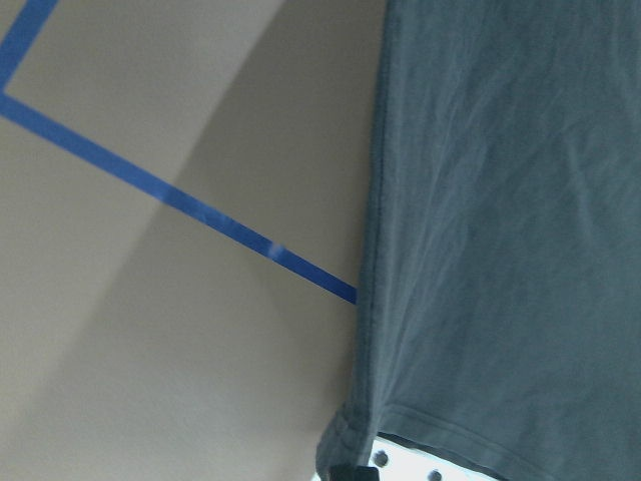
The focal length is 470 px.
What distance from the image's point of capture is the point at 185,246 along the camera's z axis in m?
0.25

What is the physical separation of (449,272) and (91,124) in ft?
0.76

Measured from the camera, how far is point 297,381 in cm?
29.5

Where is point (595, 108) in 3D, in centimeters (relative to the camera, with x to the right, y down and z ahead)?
(20.9, -10.3, 35.4)

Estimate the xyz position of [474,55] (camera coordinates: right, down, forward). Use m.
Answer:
(0.100, -0.122, 0.304)

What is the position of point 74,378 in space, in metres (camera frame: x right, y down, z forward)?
(-0.129, 0.071, 0.244)

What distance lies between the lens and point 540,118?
335 mm

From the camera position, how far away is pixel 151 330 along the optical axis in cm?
25.4

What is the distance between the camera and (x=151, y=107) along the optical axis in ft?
0.78

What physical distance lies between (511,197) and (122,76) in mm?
259

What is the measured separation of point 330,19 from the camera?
0.26 m

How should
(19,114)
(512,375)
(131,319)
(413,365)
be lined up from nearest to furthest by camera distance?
(19,114)
(131,319)
(413,365)
(512,375)

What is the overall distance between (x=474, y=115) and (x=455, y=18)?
0.06 meters

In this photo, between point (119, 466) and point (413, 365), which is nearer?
point (119, 466)

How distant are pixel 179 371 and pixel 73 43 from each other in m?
0.18

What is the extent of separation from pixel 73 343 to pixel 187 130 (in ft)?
0.41

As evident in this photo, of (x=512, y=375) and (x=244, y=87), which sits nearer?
(x=244, y=87)

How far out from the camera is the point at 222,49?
0.805ft

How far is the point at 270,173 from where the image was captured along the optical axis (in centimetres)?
26.5

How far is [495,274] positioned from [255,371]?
178 mm

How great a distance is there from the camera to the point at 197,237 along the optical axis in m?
0.26

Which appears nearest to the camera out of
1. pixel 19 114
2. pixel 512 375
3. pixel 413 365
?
pixel 19 114

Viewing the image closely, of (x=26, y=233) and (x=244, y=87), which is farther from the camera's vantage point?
(x=244, y=87)
